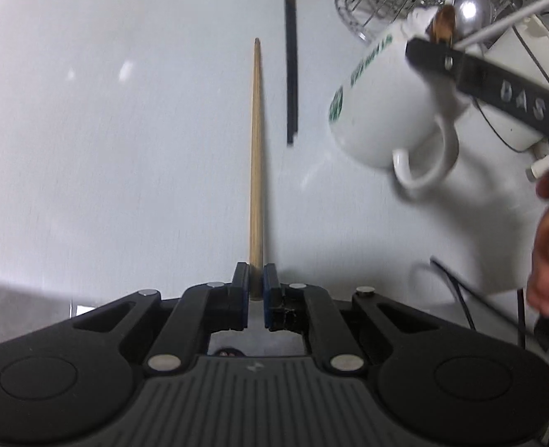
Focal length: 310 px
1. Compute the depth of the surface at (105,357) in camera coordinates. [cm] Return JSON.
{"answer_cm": 5.7}
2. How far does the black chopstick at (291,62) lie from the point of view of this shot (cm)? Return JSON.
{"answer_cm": 27.5}
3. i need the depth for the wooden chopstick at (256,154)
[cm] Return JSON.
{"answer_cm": 22.7}
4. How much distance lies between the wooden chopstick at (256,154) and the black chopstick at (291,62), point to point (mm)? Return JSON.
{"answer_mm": 118}
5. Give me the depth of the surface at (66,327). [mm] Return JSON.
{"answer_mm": 65}
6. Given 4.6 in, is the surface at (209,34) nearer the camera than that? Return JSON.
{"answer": false}
